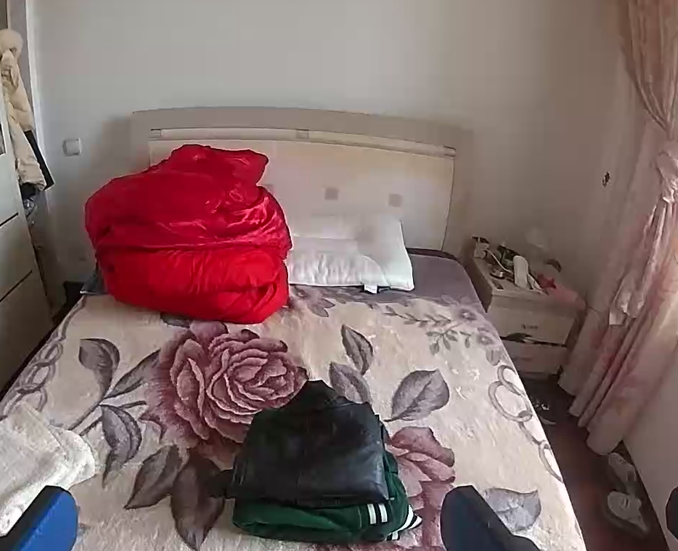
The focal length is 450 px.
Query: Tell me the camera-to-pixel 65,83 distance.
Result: Around 1.65 m
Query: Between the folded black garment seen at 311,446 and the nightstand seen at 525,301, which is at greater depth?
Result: The nightstand
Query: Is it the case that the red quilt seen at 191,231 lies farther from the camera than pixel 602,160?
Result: No
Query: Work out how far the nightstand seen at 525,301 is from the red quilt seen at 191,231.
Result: Around 1.49 m
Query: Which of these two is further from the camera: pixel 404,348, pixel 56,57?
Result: Pixel 56,57
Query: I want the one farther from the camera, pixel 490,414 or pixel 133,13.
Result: Pixel 133,13
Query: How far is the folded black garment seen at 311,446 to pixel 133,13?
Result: Around 1.82 m
